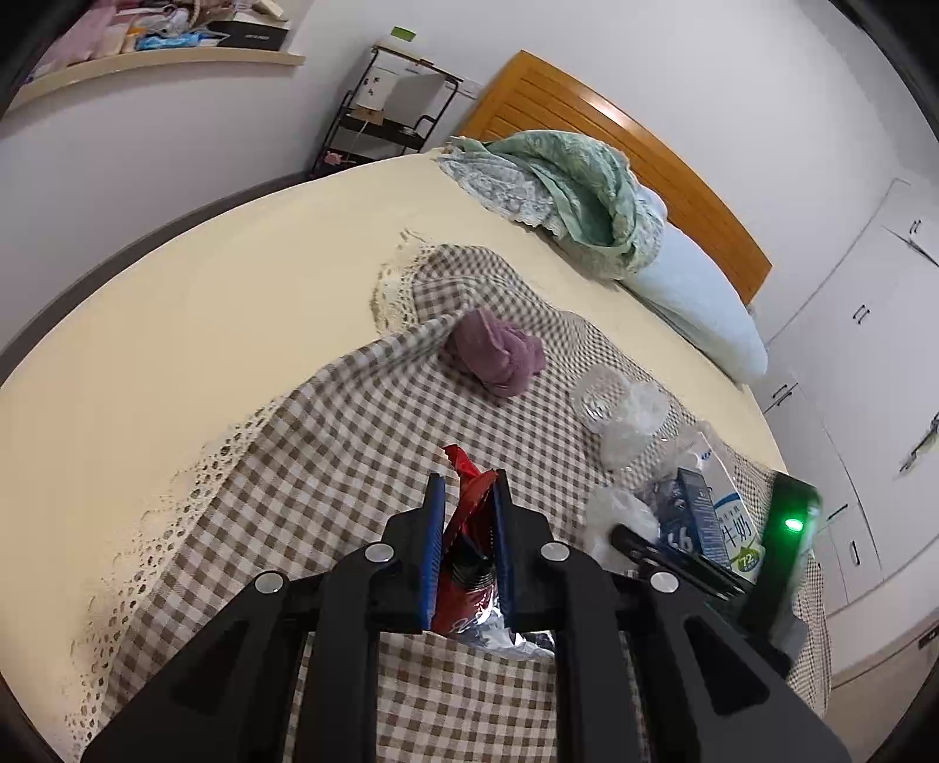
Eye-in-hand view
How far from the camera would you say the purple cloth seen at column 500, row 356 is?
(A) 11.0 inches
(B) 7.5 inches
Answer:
A
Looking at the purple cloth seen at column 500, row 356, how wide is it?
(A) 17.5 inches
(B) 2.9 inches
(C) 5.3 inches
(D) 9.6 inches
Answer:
B
